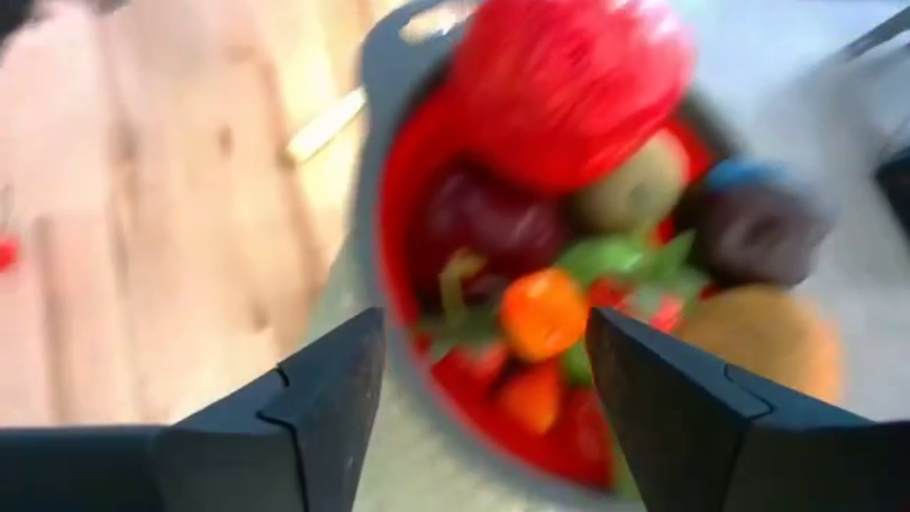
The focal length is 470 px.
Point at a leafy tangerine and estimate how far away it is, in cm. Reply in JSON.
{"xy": [548, 313], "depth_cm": 17.3}
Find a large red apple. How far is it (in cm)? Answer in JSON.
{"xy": [560, 78], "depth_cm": 13.4}
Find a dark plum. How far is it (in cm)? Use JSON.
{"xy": [489, 226], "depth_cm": 17.4}
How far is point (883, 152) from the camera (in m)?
2.116
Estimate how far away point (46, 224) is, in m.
0.308
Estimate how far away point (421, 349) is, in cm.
17.2
